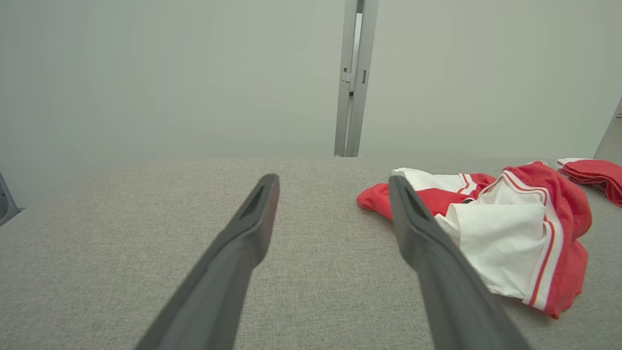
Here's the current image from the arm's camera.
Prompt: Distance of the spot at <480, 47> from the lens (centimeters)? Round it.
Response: About 74 centimeters from the camera.

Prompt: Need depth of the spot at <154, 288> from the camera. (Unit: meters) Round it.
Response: 0.25 meters or so.

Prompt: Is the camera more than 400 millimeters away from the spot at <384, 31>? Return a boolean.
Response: true

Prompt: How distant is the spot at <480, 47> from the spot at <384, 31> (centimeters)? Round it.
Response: Roughly 29 centimeters in a straight line.

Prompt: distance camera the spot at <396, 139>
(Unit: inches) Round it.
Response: About 33 inches from the camera.

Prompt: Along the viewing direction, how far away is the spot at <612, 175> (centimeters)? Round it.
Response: Looks like 42 centimeters.

